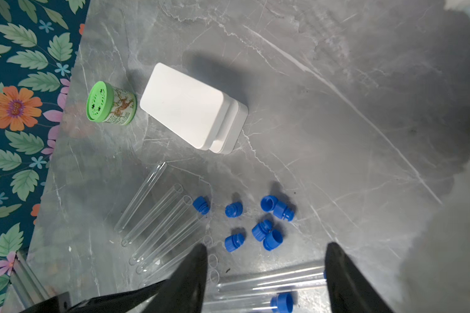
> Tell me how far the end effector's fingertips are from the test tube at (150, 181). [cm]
30.7
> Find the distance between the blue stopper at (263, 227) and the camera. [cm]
22.4
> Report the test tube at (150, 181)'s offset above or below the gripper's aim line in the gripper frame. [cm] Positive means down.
12.7
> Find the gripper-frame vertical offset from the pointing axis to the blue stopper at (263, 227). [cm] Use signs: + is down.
9.4
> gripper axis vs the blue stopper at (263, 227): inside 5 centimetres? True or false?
False.
